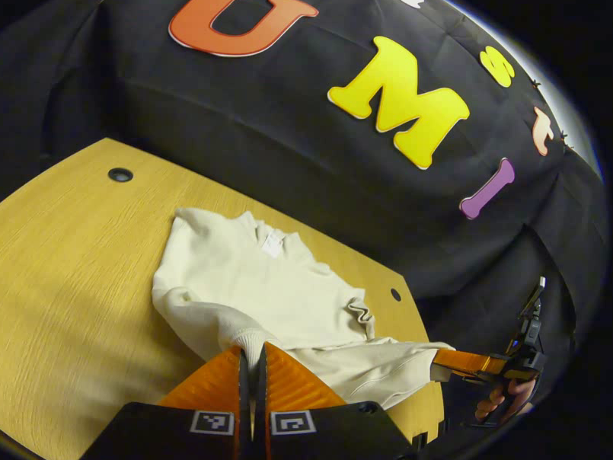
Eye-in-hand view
Pick the nearer of the surface at (x=455, y=204) and the surface at (x=318, y=170).
A) the surface at (x=455, y=204) B) the surface at (x=318, y=170)
Answer: B
What's the distance from my viewpoint to the surface at (x=160, y=129)?
A) 46.6 cm B) 100.6 cm C) 217.2 cm
Answer: A
quick check: the surface at (x=408, y=88) or the surface at (x=174, y=68) closer to cam?
A) the surface at (x=408, y=88) B) the surface at (x=174, y=68)
Answer: B
Give me the range from the camera to the surface at (x=214, y=188).
A) 38.8 cm B) 55.0 cm
Answer: B
How much distance lies between the surface at (x=160, y=129) and the surface at (x=408, y=88), point to point?
A) 119.3 cm B) 62.2 cm
Answer: B
Can you measure the surface at (x=71, y=239) to the surface at (x=174, y=68)?
A) 46.6 cm B) 123.3 cm C) 75.8 cm D) 200.7 cm
Answer: A
